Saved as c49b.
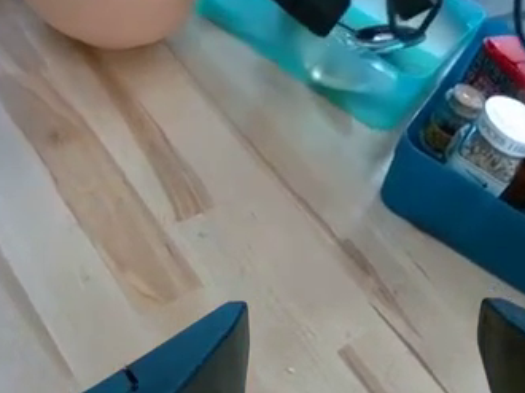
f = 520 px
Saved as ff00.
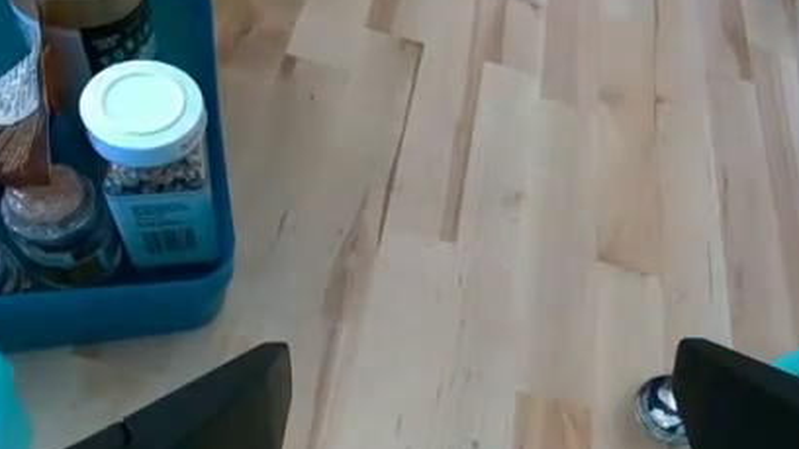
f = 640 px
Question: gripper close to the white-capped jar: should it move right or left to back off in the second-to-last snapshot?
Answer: Left

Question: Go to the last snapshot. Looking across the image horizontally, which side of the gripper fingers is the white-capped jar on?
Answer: Left

